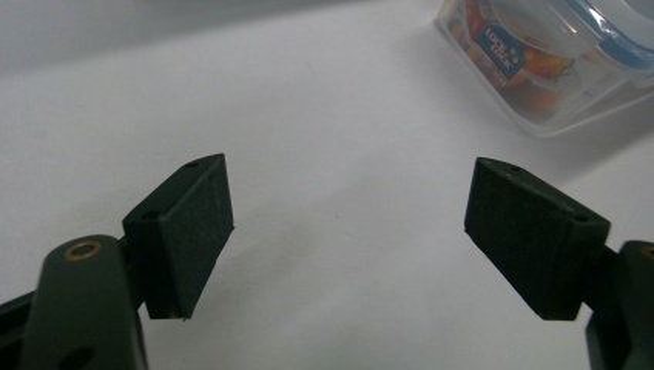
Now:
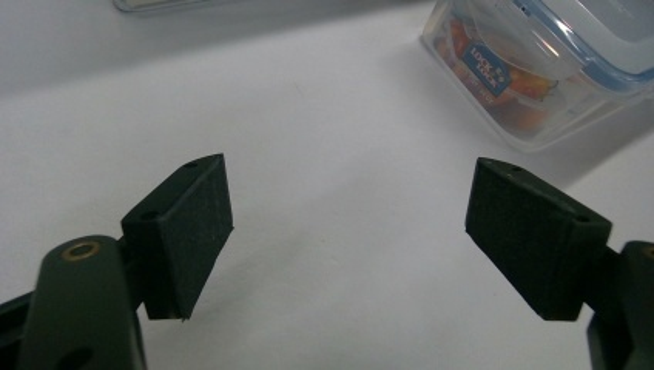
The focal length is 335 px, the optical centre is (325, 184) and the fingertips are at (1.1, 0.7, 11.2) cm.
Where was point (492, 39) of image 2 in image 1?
[508, 18]
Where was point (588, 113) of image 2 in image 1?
[605, 94]
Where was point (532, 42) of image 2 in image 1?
[549, 18]
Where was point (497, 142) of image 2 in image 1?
[509, 126]
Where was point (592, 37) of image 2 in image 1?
[611, 12]
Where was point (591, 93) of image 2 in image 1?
[609, 72]
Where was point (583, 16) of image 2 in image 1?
out of view
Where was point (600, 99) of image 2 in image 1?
[618, 78]
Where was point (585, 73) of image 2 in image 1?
[602, 49]
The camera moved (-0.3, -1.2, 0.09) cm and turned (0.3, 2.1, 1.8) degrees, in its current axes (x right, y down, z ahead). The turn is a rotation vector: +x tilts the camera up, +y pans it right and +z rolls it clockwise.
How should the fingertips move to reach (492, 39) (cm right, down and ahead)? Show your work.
Same point in image 1: (508, 18)
Lens distortion: small
Without the rotation = (508, 18) rotated by (-0.3, -2.1, -1.8) degrees = (487, 18)
Shift in y = 18 − 39 = -21 px
Pixels from centre = 18 − 184 = -166 px
Depth = (focal length × move down − pixels from centre × move ahead) / shift = (335 × (-1.2) − (-166) × 0.09) / (-21) = (-402 − (-14.94)) / (-21) = -387.06 / (-21) = 18.4 cm
Right of the camera ≈ 9.3 cm
Down from the camera ≈ -8.1 cm
Offset = (right, down, depth) − fingertips = (9.3, -8.1, 18.4) − (1.1, 0.7, 11.2) = (8.2, -8.8, 7.2) cm
Is that point where the fingertips would close? no
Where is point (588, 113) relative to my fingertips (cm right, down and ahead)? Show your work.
Same point in image 1: (605, 94)
Lens distortion: small
Without the rotation = (605, 94) rotated by (-0.3, -2.1, -1.8) degrees = (582, 90)
Shift in y = 90 − 113 = -23 px
Pixels from centre = 90 − 184 = -94 px
Depth = (focal length × move down − pixels from centre × move ahead) / shift = (335 × (-1.2) − (-94) × 0.09) / (-23) = (-402 − (-8.46)) / (-23) = -393.54 / (-23) = 17.1 cm
Right of the camera ≈ 13.6 cm
Down from the camera ≈ -3.7 cm
Offset = (right, down, depth) − fingertips = (13.6, -3.7, 17.1) − (1.1, 0.7, 11.2) = (12.5, -4.4, 5.9) cm
Is that point where the fingertips would close? no
